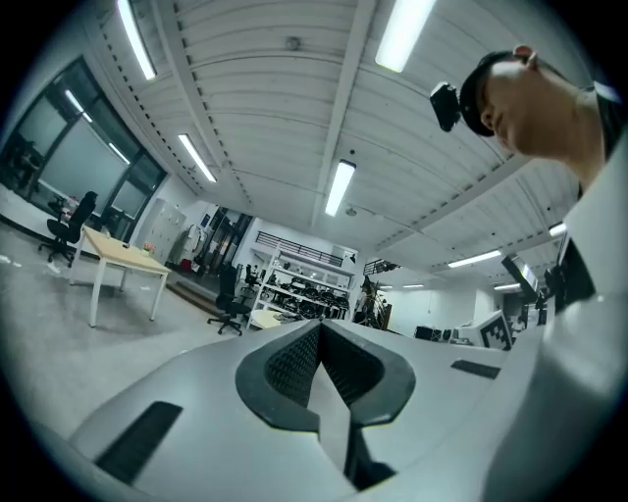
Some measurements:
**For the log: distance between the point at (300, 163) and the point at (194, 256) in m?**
4.81

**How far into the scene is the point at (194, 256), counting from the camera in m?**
4.33

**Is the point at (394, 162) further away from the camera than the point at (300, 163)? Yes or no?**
No.

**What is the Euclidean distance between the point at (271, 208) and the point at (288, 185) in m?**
1.35

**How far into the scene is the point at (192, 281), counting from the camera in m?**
3.60

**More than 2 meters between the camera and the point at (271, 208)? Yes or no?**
Yes.

